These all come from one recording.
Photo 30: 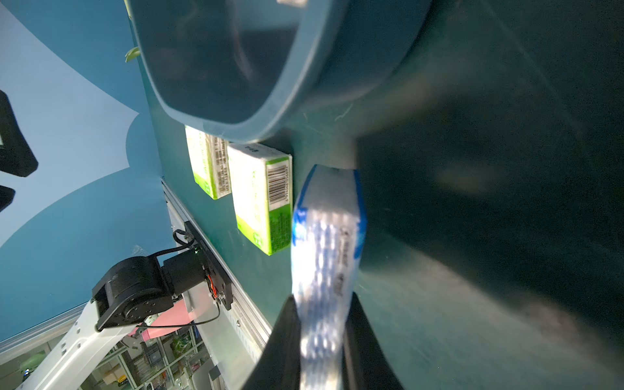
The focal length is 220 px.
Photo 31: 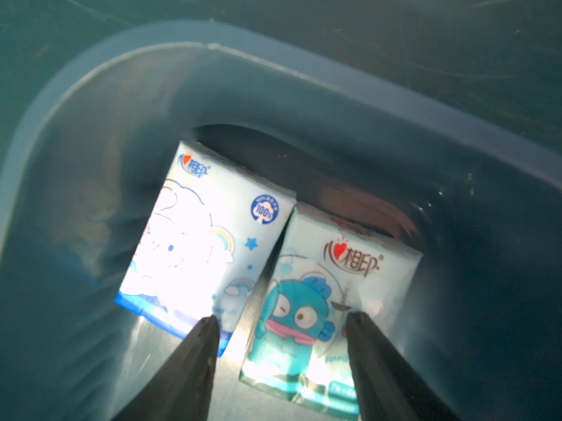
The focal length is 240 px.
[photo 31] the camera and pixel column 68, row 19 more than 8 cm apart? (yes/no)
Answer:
Yes.
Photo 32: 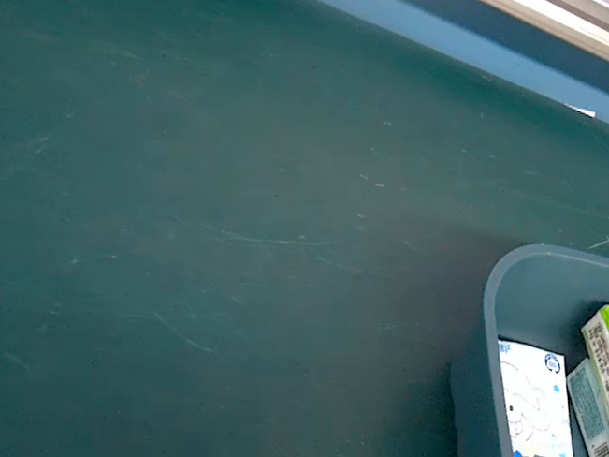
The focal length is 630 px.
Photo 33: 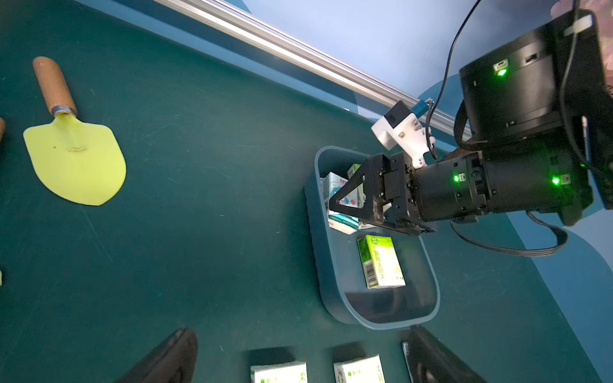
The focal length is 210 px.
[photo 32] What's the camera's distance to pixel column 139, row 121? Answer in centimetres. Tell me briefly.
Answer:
35.0 cm or so.
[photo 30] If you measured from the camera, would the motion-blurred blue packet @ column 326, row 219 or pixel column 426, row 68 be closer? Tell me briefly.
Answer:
Closer: the motion-blurred blue packet @ column 326, row 219
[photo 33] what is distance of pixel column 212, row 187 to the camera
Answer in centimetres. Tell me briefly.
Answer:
It's about 28.0 cm away.
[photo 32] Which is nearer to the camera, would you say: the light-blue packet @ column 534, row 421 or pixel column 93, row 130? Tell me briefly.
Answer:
The light-blue packet @ column 534, row 421, I think.
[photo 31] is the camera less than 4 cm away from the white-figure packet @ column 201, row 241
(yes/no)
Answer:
No.
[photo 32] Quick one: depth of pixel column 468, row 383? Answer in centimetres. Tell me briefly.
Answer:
The depth is 27.1 cm.
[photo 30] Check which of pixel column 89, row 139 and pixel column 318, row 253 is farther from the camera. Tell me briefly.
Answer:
Pixel column 89, row 139 is farther.
